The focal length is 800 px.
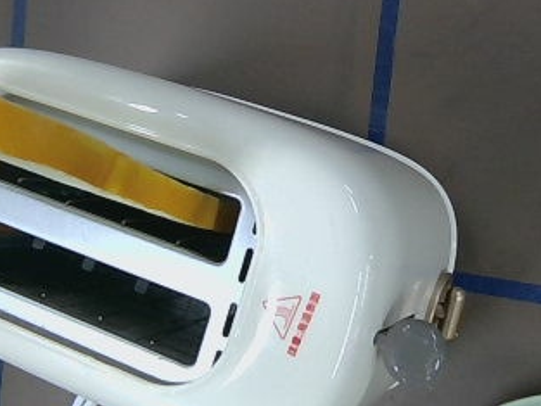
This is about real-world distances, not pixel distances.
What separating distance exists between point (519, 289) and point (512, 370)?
0.04 meters

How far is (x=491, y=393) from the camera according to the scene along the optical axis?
1.412 ft

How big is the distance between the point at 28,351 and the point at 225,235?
92 mm

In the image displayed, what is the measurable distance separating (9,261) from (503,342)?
0.25m

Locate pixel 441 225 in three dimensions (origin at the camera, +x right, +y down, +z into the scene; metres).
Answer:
(0.083, 0.011, 0.384)

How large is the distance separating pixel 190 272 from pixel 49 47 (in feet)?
0.89

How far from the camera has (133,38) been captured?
50.2cm

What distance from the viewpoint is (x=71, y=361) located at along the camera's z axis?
325 mm

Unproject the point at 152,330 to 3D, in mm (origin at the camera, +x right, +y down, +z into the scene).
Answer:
(-48, 53, 336)

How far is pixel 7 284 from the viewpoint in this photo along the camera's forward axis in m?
0.35

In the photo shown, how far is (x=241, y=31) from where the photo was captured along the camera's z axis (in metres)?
0.47

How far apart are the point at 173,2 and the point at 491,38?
191 millimetres

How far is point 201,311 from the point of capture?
331 mm

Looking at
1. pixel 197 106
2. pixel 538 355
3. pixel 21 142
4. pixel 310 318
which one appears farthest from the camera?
pixel 538 355

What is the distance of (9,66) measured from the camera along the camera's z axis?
1.110 ft

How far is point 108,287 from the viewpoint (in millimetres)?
355

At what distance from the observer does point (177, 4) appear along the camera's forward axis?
0.49 metres

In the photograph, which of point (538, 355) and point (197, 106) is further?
point (538, 355)

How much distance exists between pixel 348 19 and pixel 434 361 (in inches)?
9.00

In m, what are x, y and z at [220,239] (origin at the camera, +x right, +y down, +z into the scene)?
(-0.020, 0.015, 0.328)

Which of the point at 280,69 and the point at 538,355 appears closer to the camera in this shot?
the point at 538,355

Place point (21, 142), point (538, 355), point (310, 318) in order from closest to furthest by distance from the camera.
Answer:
point (21, 142), point (310, 318), point (538, 355)
